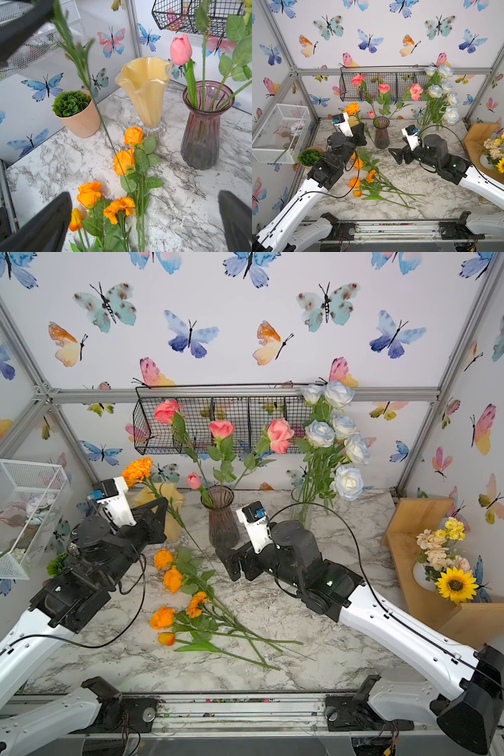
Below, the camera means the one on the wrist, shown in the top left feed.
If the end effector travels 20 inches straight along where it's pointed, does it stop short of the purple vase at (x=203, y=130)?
No
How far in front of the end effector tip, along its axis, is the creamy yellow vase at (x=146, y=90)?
0.283 metres
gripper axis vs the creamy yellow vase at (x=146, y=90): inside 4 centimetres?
Yes
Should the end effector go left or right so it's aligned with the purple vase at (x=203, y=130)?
Right
